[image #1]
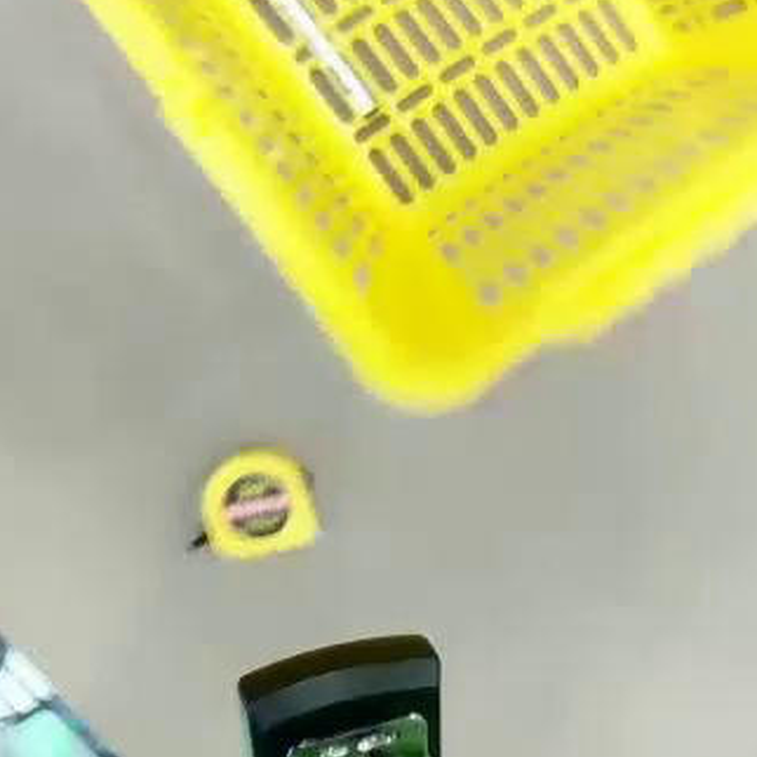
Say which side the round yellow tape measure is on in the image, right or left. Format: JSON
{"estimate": "left"}
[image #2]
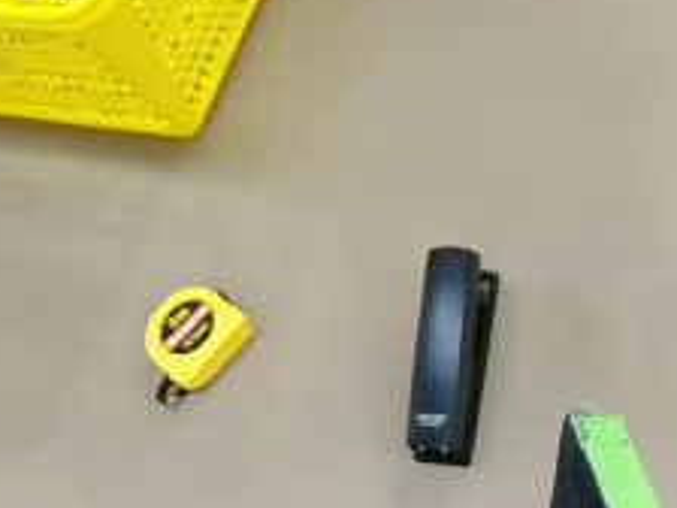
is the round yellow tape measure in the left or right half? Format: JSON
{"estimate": "left"}
